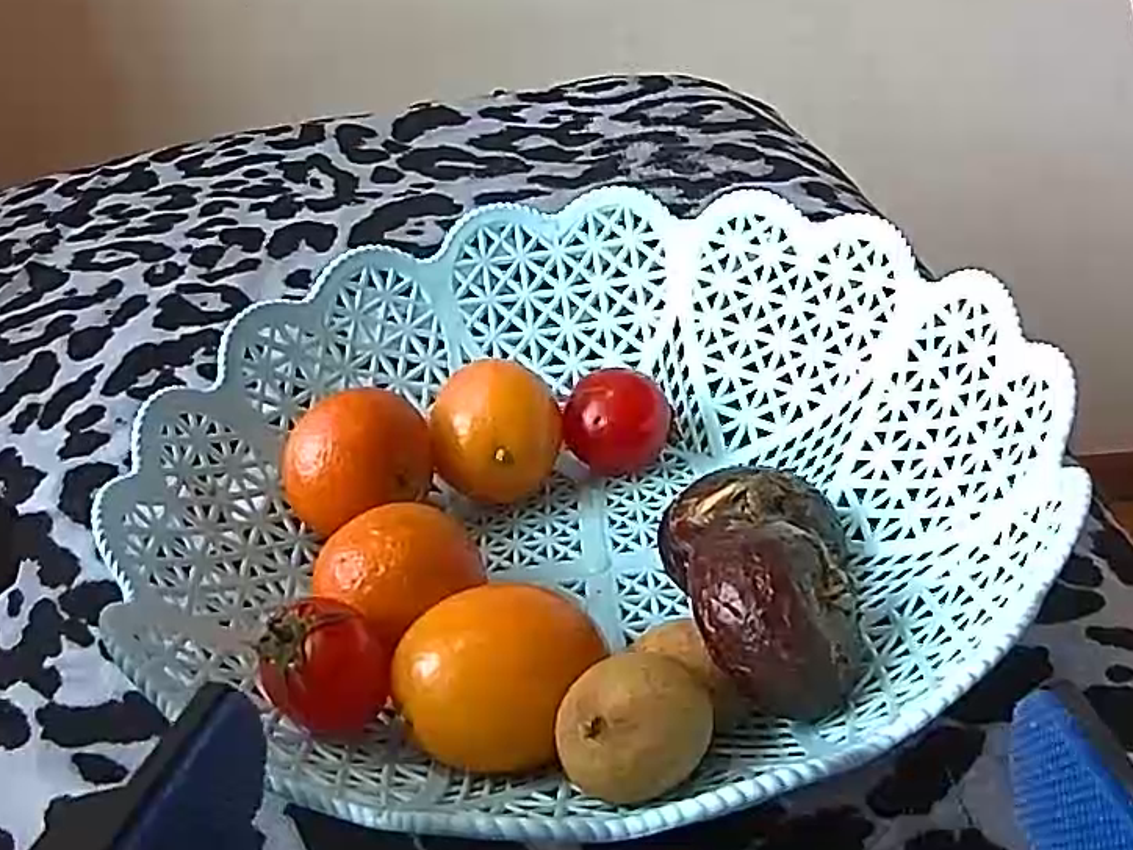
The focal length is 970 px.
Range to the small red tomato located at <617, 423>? ~25.5 cm
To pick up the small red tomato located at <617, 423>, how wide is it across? ~2.8 cm
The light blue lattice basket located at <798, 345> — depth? ~27.2 cm
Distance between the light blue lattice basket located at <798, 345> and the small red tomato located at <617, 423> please ~5.9 cm
